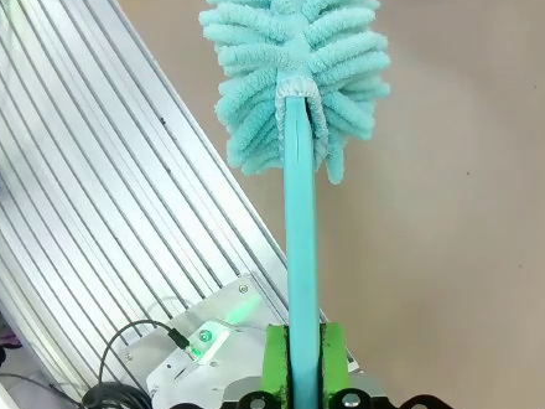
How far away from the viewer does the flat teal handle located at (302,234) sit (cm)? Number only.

13.0

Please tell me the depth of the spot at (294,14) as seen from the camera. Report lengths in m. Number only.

0.132

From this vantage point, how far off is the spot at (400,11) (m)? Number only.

0.355

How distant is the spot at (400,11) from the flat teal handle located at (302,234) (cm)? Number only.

30.5

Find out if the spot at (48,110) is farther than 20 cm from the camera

yes

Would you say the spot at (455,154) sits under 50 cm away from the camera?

yes

